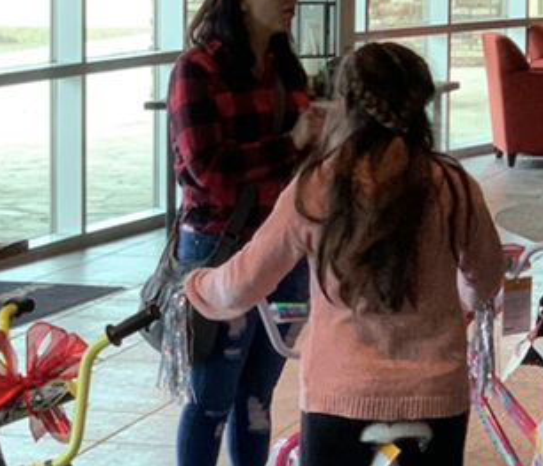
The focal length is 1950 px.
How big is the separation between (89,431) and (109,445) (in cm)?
24

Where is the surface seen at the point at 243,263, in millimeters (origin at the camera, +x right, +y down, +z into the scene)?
(-47, 52, 3338)

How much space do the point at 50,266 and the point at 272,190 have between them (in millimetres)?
5066

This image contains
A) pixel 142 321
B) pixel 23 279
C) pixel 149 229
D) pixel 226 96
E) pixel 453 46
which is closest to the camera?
pixel 142 321

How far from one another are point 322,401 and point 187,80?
1.17m

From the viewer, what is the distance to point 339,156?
3278mm

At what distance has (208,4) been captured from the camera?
438cm

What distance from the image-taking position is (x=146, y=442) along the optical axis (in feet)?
19.3

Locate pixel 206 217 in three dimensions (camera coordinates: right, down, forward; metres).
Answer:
(-0.14, -0.03, 4.31)

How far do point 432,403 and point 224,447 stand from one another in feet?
8.90

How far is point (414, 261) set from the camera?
3282 mm

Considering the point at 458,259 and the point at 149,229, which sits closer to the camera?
the point at 458,259

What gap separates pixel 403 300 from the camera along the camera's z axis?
10.7ft

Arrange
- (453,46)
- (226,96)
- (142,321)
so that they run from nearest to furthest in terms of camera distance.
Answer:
1. (142,321)
2. (226,96)
3. (453,46)

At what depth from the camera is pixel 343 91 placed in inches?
130

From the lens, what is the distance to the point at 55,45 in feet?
32.1

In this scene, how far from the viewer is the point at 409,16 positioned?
13164mm

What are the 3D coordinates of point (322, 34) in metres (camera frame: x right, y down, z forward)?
(0.29, -1.12, 11.05)

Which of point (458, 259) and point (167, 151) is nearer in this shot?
point (458, 259)

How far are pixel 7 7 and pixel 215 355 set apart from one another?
5.31 m

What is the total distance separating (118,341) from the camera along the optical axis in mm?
3039

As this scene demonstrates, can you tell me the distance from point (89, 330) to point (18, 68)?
7.20 ft
